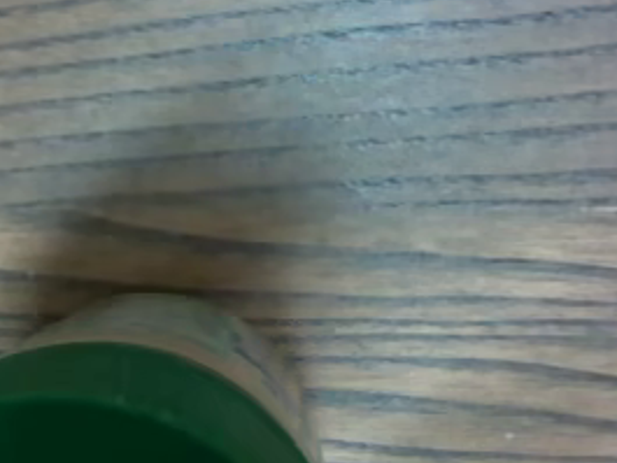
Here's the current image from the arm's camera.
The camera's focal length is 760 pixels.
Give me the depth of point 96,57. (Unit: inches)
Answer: 6 inches
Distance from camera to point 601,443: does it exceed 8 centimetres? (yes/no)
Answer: yes
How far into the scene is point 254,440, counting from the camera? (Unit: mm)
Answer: 86 millimetres
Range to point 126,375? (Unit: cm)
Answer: 8 centimetres
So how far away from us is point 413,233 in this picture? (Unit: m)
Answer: 0.16 metres
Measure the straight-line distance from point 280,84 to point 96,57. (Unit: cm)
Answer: 4 centimetres
